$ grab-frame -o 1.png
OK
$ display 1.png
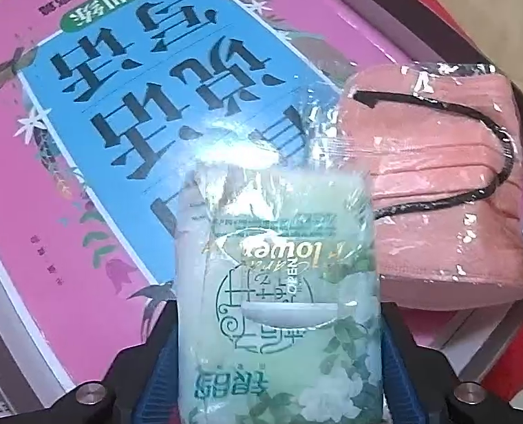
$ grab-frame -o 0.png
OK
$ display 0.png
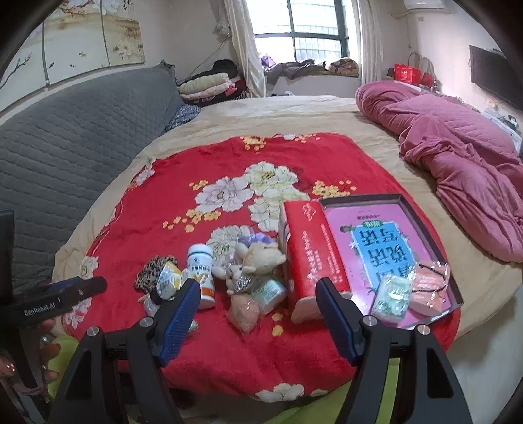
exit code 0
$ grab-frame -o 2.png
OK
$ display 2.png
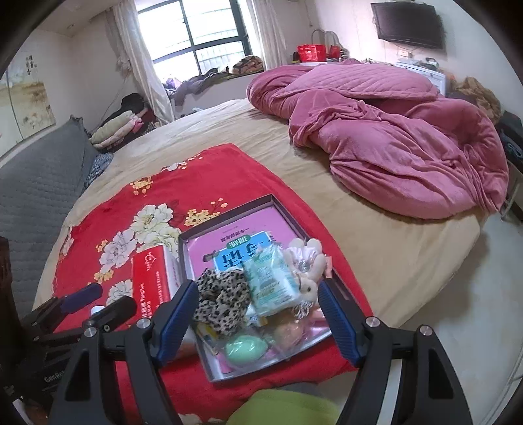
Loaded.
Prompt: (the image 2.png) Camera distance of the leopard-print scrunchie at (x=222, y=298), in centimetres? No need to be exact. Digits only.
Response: 23

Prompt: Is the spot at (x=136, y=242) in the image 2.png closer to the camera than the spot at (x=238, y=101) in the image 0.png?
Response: yes

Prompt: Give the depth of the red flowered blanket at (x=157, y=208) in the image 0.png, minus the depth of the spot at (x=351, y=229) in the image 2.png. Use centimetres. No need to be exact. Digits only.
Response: 15

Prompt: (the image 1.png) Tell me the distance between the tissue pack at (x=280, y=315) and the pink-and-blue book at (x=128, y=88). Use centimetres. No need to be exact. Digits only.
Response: 13

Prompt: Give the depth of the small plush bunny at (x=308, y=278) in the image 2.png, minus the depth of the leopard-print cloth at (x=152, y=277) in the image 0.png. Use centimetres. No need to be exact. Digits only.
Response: -8

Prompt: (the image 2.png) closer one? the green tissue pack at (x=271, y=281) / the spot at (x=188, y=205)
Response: green tissue pack at (x=271, y=281)

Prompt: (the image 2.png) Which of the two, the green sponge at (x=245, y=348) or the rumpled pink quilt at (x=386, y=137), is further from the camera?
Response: rumpled pink quilt

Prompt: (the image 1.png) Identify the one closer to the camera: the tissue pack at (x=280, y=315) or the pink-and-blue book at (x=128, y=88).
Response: tissue pack

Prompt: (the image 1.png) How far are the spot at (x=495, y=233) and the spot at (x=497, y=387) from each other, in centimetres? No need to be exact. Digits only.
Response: 7

